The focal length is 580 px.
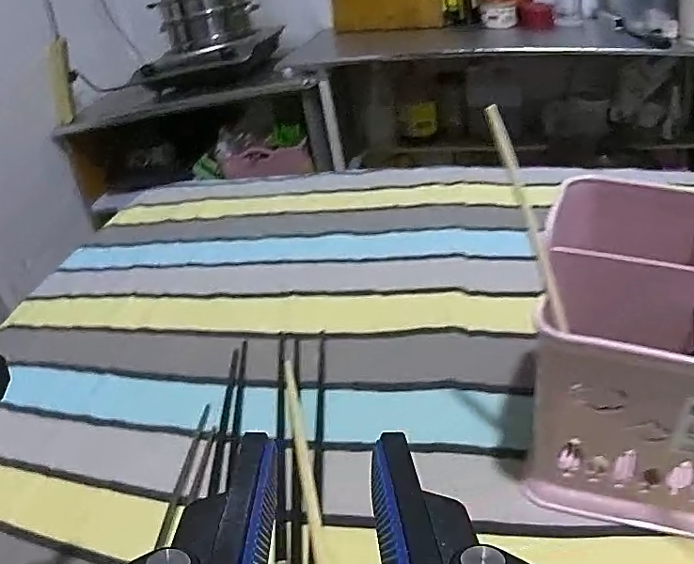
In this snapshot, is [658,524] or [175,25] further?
[175,25]

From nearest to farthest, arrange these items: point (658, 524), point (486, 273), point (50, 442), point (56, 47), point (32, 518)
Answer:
point (658, 524) → point (32, 518) → point (50, 442) → point (486, 273) → point (56, 47)

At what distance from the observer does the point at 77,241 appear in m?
1.525

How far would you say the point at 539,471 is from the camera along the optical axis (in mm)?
271

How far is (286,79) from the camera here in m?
1.264

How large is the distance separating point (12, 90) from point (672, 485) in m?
1.524

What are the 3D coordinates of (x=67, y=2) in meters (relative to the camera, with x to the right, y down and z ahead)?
(-0.787, -0.812, 1.378)

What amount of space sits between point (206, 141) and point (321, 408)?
131.3cm

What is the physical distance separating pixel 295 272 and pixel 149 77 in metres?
1.051

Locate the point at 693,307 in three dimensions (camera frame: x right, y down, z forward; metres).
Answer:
(0.157, 0.010, 0.227)

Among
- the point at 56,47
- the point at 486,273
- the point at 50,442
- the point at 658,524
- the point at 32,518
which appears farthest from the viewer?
the point at 56,47

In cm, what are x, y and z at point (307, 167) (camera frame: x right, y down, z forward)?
(-9.5, -27.6, 138.2)

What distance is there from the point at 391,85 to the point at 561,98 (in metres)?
0.484

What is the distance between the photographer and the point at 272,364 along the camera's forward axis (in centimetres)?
40.4

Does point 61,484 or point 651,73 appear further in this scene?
point 651,73

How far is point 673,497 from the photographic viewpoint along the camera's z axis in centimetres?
23.2

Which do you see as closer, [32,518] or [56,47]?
[32,518]

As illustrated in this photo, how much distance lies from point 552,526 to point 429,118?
1.429 m

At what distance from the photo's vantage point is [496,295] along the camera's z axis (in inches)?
16.93

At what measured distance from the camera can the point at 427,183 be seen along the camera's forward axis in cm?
62.4

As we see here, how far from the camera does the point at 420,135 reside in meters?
1.589

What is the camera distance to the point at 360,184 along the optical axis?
2.140ft

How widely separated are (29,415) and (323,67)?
1053 mm
